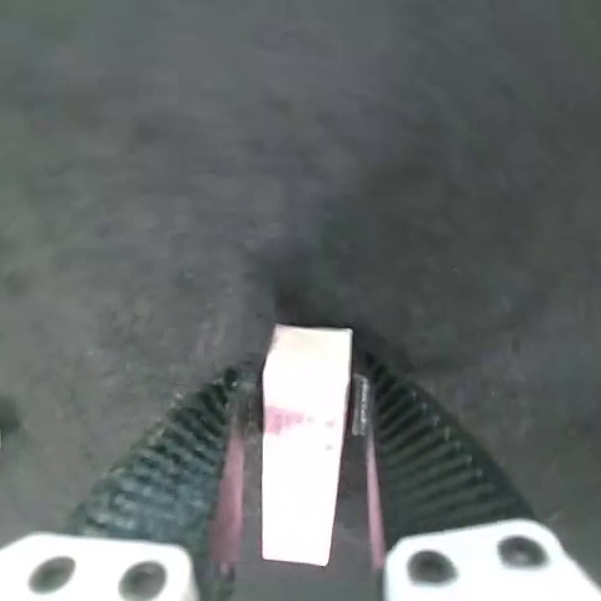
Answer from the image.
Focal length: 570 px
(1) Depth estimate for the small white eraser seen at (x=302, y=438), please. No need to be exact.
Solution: Roughly 0.12 m.
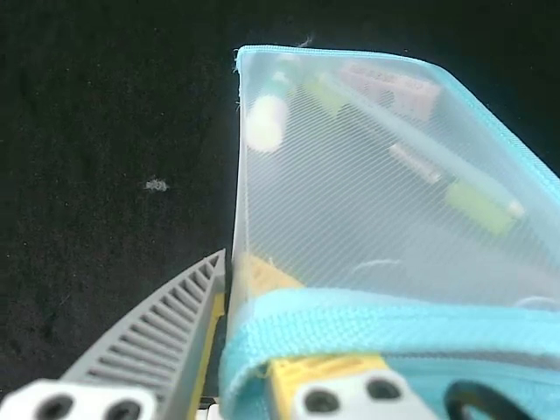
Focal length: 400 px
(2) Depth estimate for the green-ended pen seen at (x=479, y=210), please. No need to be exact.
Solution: Roughly 0.22 m.
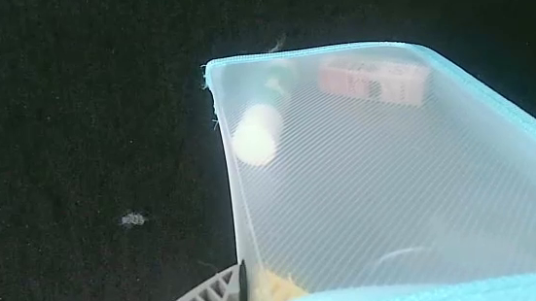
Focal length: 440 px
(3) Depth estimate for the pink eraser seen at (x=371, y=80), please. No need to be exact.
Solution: Roughly 0.26 m.
